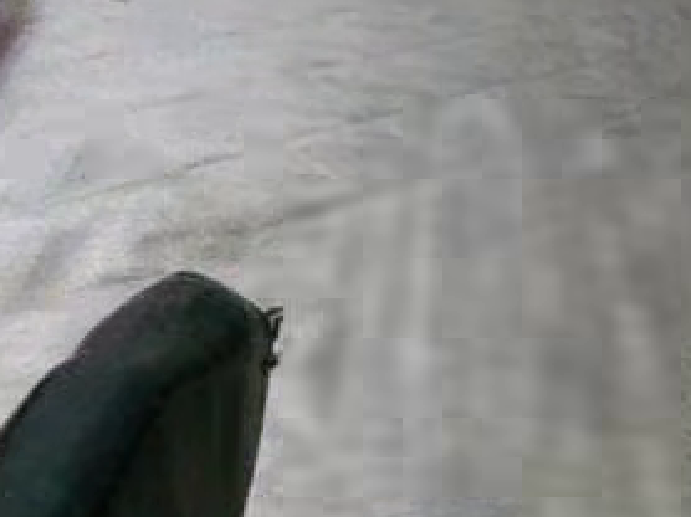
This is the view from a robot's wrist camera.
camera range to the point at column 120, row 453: 70 millimetres
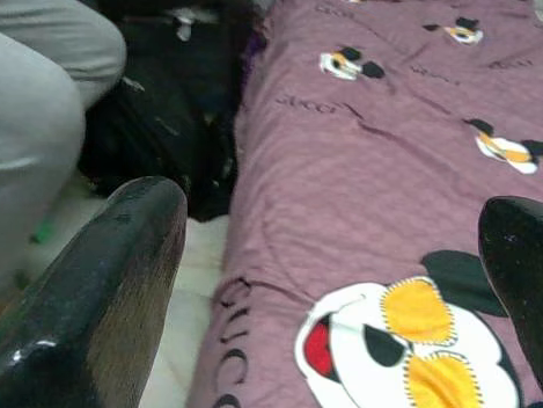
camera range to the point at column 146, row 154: 1071 millimetres
